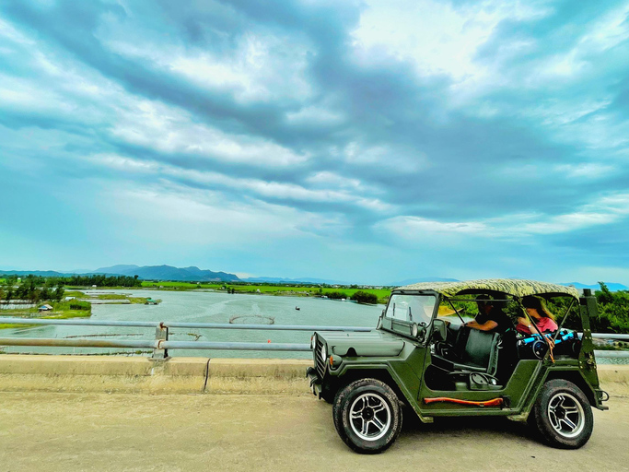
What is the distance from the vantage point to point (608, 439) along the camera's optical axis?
16.5ft

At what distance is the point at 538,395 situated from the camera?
480cm

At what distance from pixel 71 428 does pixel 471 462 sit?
4545 millimetres

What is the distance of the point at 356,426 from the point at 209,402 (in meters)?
2.43

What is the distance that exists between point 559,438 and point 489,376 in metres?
0.97

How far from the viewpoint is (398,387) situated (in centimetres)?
446

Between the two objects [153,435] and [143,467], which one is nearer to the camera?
[143,467]

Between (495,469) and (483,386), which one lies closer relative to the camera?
(495,469)

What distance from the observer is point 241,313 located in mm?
57515

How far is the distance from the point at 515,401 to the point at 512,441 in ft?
1.75

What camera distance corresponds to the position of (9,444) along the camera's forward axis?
13.2ft

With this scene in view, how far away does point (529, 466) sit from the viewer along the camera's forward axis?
161 inches

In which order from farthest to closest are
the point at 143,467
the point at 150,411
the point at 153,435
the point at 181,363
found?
the point at 181,363 → the point at 150,411 → the point at 153,435 → the point at 143,467

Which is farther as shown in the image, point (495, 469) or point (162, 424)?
point (162, 424)

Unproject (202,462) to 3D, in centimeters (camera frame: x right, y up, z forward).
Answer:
(-112, -225, 382)

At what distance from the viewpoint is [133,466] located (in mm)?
3667

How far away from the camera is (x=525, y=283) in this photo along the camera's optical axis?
5128 mm

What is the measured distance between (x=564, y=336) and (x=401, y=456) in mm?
2694

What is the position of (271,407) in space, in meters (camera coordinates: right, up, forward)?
(-0.63, -2.47, 5.59)

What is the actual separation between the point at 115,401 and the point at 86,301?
7326 cm

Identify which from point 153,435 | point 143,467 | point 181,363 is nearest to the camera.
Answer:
point 143,467

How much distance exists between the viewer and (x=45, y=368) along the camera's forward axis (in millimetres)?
6072

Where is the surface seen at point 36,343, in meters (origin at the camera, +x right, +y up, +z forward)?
(-4.62, -1.79, 6.30)
